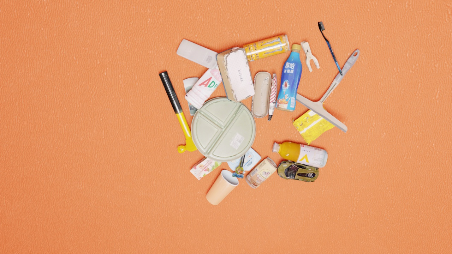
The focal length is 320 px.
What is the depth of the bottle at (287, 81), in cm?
106.5
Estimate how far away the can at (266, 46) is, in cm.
105.8
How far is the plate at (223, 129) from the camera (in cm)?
112.1
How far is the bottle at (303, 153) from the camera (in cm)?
114.2
